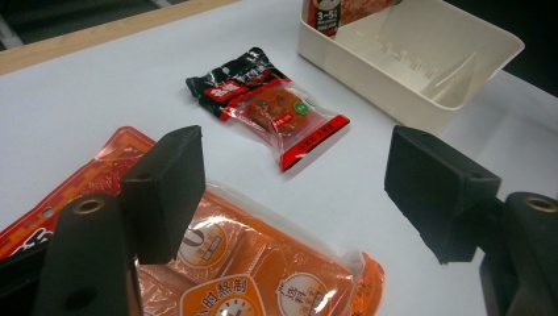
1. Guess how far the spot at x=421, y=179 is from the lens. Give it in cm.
8.7 centimeters
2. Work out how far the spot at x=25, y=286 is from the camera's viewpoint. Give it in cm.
5.9 centimeters
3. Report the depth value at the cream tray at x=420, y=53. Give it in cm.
40.0 centimeters
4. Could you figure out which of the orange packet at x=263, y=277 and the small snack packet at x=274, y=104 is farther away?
the small snack packet
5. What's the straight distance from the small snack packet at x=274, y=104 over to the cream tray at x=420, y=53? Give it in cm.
24.5 centimeters
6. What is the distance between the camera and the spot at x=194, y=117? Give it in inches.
11.8 inches
